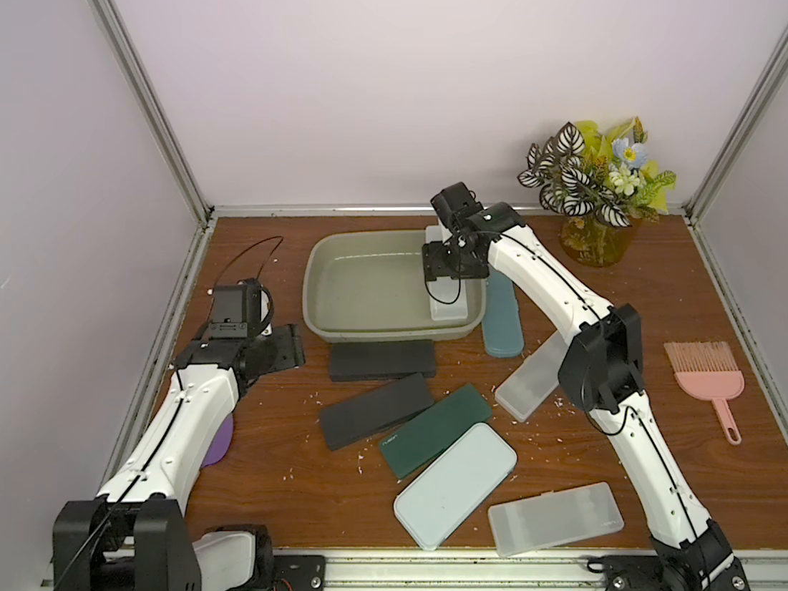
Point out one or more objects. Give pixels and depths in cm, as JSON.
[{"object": "dark grey flat pencil case", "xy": [375, 360], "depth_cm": 98.7}, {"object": "pink comb brush", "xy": [703, 370], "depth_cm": 96.3}, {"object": "translucent white pencil case front", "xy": [563, 515], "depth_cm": 79.9}, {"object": "flower plant in glass vase", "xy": [602, 190], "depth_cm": 92.1}, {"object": "dark green pencil case", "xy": [434, 428], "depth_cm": 88.4}]
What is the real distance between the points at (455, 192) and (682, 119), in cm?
58.2
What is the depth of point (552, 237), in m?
1.19
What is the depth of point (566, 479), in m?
0.84
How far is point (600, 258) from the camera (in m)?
1.12
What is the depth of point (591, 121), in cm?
108.0
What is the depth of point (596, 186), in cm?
92.6
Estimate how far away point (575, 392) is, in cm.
66.4
